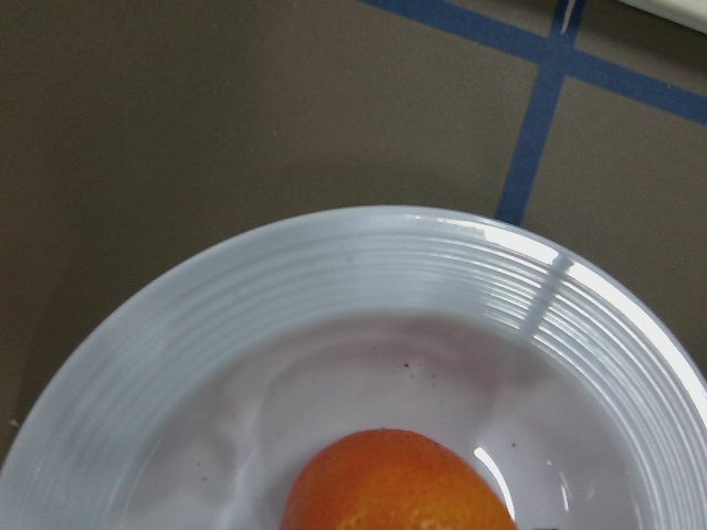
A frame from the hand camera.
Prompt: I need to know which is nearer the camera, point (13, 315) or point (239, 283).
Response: point (239, 283)

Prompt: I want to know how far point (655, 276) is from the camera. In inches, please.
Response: 7.3 inches

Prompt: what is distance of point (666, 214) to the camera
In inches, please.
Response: 7.3 inches

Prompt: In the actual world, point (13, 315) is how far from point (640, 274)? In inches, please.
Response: 8.4 inches

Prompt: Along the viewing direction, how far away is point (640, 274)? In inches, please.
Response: 7.2 inches

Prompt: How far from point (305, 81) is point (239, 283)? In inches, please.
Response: 3.0 inches

